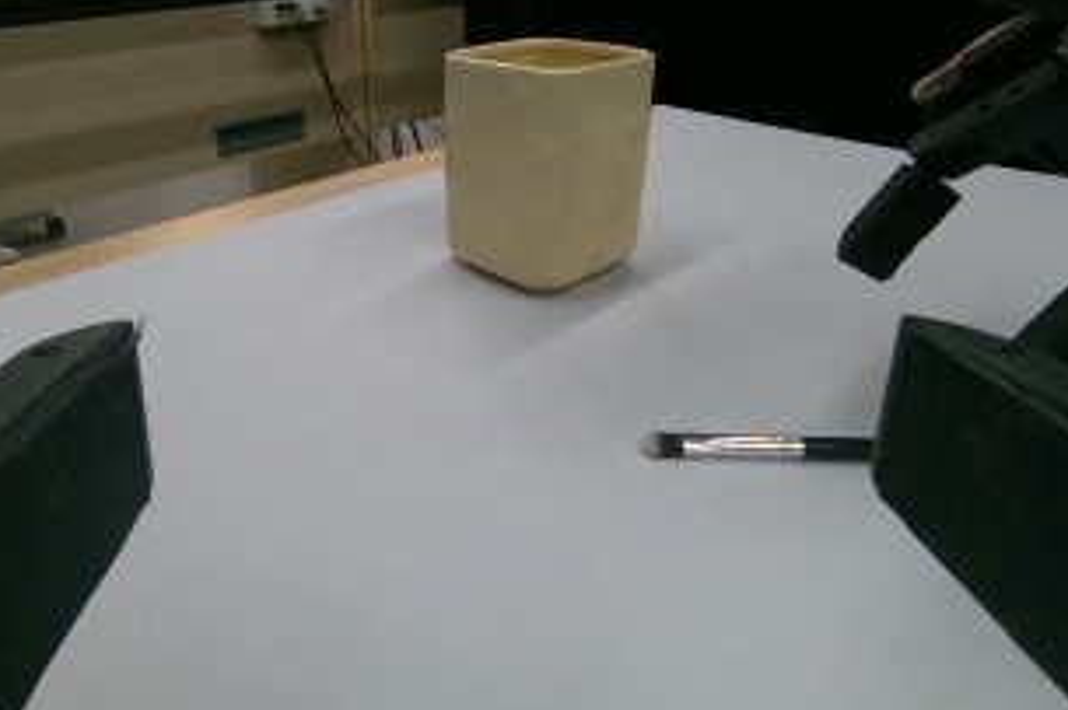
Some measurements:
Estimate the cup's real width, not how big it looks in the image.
9.8 centimetres
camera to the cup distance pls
32.6 centimetres
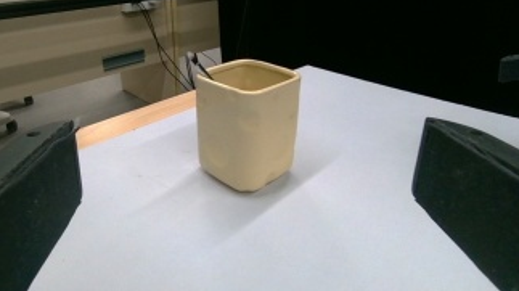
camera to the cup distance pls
31.3 centimetres
